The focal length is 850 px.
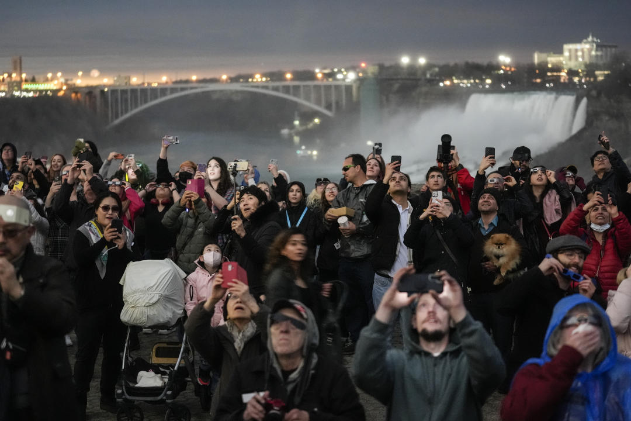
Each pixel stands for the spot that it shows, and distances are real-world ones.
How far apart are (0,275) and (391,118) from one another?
38.5 m

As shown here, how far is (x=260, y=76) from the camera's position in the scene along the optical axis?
1978 inches

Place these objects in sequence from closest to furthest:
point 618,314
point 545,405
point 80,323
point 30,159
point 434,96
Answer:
point 545,405
point 618,314
point 80,323
point 30,159
point 434,96

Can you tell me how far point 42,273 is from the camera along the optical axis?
330cm

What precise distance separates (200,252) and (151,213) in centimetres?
133

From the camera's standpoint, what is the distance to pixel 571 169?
33.1 feet

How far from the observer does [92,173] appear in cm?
823

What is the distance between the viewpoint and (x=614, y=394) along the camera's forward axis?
3.02 metres

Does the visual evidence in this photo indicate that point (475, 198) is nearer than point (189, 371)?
No

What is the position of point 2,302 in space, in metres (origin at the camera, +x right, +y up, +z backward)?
(-1.17, -0.34, -3.15)

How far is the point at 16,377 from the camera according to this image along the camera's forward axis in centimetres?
321

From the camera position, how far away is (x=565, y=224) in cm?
720

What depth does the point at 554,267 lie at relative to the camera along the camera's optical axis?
4758 mm

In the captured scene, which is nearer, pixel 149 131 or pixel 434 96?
pixel 434 96

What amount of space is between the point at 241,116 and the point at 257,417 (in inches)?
2067

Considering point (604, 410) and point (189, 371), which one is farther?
point (189, 371)

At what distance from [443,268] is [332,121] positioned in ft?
131

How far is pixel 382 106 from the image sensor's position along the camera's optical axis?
136ft

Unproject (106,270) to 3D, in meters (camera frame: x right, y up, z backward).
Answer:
(-1.50, -0.43, -6.07)

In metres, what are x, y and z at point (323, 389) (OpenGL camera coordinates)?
(0.03, -0.73, -3.44)

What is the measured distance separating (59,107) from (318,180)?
40.8m

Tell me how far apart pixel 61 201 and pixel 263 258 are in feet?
7.96

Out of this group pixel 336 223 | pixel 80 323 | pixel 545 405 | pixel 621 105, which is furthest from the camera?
pixel 621 105
